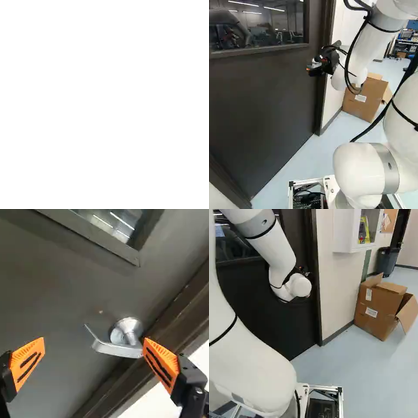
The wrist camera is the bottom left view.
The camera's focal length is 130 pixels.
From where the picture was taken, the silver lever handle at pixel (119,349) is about 10.0 in away.
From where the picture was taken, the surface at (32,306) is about 8.6 in away.
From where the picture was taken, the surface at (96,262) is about 8.4 in away.
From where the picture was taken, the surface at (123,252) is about 8.2 in away.
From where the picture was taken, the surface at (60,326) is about 10.3 in away.
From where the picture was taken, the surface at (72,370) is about 13.9 in away.
